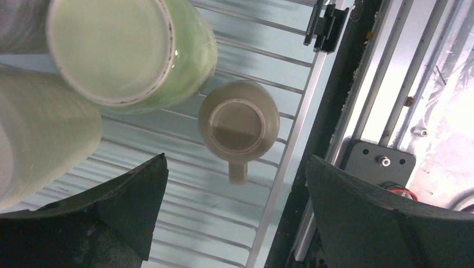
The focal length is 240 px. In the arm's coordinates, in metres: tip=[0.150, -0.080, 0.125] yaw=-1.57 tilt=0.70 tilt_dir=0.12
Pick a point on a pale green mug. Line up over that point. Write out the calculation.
Pale green mug: at (133, 47)
Where the gripper would land: (239, 152)
Offset right in the picture ≈ -0.054 m
Offset up in the picture ≈ 0.065 m
Picture right, in the arm's axes = (cos(yaw), sin(yaw)) = (cos(-1.57), sin(-1.57)) = (0.001, -1.000)
Picture up, in the arm's axes = (-sin(yaw), cos(yaw)) = (1.000, 0.001)
Move = offset right × picture right + offset up × picture up = -0.054 × (0.001, -1.000) + 0.065 × (1.000, 0.001) = (0.065, 0.054) m
Goal = tip + move = (0.150, -0.080) + (0.065, 0.054) = (0.215, -0.026) m
Length of the move = √(0.065² + 0.054²) = 0.085 m
Lined up before moving (within 0.02 m)? 0.085 ≥ 0.02, so no
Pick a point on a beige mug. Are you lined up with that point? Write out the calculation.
Beige mug: at (239, 115)
Where the gripper would land: (239, 152)
Offset right in the picture ≈ 0.000 m
Offset up in the picture ≈ 0.026 m
Picture right, in the arm's axes = (cos(yaw), sin(yaw)) = (cos(-1.57), sin(-1.57)) = (0.001, -1.000)
Picture up, in the arm's axes = (-sin(yaw), cos(yaw)) = (1.000, 0.001)
Move = offset right × picture right + offset up × picture up = 0.000 × (0.001, -1.000) + 0.026 × (1.000, 0.001) = (0.026, 0.000) m
Goal = tip + move = (0.150, -0.080) + (0.026, 0.000) = (0.176, -0.080) m
Length of the move = √(0.026² + 0.000²) = 0.026 m
Lined up (within 0.02 m)? 0.026 ≥ 0.02, so no
